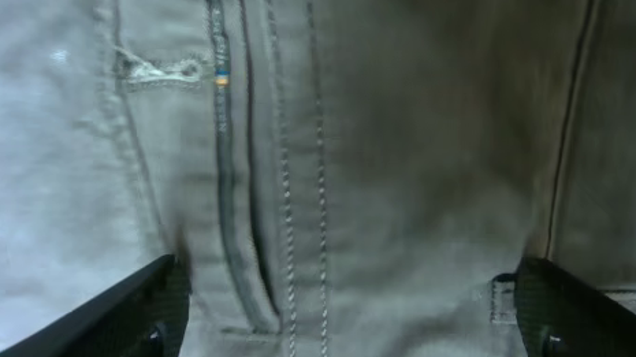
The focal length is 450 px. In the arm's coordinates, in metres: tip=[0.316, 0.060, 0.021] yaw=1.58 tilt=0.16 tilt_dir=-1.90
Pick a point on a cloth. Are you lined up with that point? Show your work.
Cloth: at (350, 85)
Spot straight below the gripper: (354, 266)
Offset right in the image ≈ -0.002 m
Offset up in the image ≈ 0.041 m
Image right, in the arm's axes = (cos(yaw), sin(yaw)) = (cos(1.58), sin(1.58)) = (-0.009, 1.000)
Image up, in the arm's axes = (-sin(yaw), cos(yaw)) = (-1.000, -0.009)
Move = offset right * image right + offset up * image up = -0.002 * (-0.009, 1.000) + 0.041 * (-1.000, -0.009) = (-0.041, -0.002) m
New position = tip + move = (0.316, 0.060) + (-0.041, -0.002) = (0.275, 0.058) m
Distance to move = sqrt((-0.041)^2 + (-0.002)^2) = 0.041 m
Lined up (within 0.02 m)? 0.041 >= 0.02, so no
